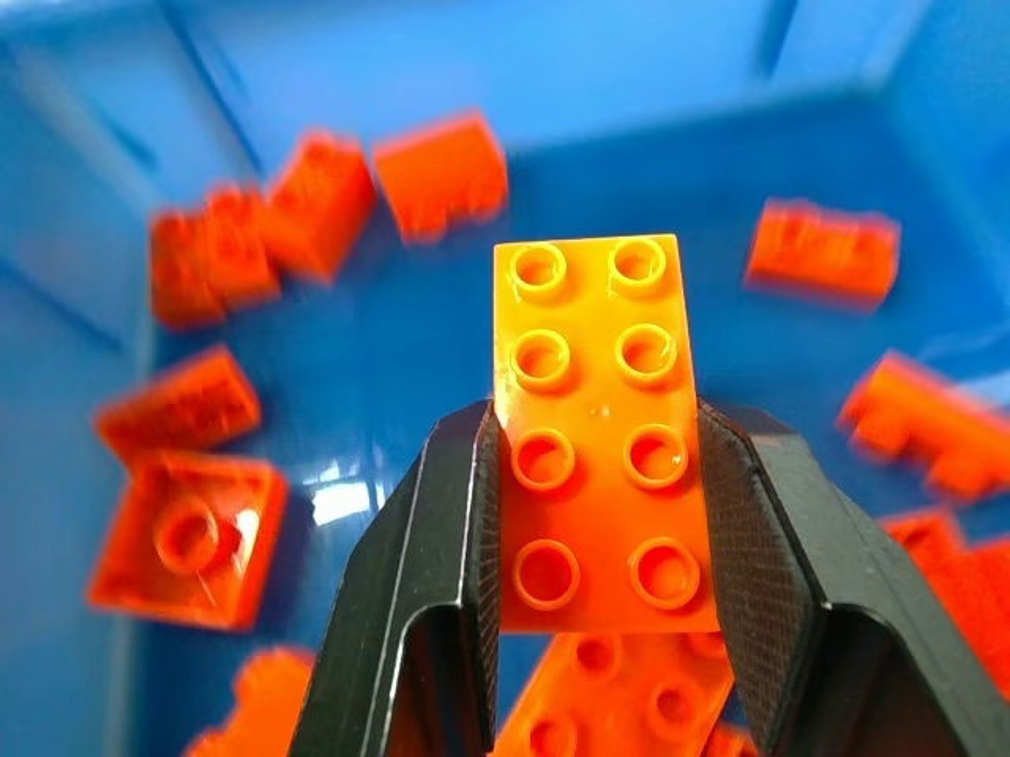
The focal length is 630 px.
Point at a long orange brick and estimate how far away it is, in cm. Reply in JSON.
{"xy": [602, 317], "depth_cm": 10.3}
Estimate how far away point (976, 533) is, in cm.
13.0
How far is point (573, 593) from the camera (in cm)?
8.5
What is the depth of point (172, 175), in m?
0.192
